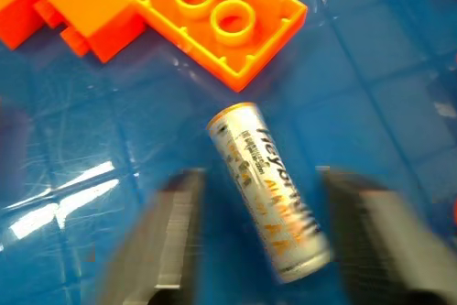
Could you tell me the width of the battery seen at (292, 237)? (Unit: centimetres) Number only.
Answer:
1.4
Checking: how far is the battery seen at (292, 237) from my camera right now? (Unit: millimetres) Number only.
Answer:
94
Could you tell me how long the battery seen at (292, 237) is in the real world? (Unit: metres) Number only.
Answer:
0.051
